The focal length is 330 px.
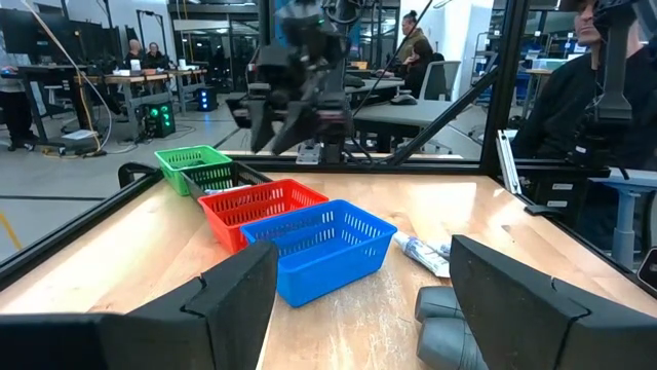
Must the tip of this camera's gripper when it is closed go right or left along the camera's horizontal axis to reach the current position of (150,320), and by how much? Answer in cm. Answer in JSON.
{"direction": "left", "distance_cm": 3.4}

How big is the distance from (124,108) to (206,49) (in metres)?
1.218

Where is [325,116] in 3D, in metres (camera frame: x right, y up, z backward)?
(-0.007, 0.095, -0.440)

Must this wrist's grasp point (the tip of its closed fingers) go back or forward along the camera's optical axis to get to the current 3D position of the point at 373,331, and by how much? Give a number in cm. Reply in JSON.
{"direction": "forward", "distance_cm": 20.1}

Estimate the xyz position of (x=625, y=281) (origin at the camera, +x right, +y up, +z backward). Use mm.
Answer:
(345, -108, -385)

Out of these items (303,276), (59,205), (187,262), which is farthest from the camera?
(59,205)

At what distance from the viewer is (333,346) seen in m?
0.293

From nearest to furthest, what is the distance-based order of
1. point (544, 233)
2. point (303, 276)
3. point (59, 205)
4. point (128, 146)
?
point (303, 276) < point (544, 233) < point (59, 205) < point (128, 146)

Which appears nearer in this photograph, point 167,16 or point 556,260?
point 556,260

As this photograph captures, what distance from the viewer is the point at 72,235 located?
1.495 feet

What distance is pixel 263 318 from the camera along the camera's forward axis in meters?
0.089

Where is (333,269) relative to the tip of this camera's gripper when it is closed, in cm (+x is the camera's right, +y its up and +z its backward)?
(-0.8, -6.4, -23.2)

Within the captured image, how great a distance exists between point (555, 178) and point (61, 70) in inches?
165.79

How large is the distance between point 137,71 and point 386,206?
379.2 centimetres

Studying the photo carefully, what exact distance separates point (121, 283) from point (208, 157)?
36.6cm

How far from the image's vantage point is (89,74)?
10.871ft

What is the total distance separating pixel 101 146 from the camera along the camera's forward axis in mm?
3615

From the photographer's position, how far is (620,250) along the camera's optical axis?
778mm

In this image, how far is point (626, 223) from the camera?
76.6 cm

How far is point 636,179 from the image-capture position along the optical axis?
737 mm

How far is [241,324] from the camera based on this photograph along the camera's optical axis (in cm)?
7.4

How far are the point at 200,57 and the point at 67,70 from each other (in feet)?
4.626

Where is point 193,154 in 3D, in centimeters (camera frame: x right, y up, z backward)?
(-29.2, 7.2, -70.2)

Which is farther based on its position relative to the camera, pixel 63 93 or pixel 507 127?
pixel 63 93

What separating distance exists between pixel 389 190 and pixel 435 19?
394.6 cm

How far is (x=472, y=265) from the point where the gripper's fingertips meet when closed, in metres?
0.034

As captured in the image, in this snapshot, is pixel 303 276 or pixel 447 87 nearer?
pixel 303 276
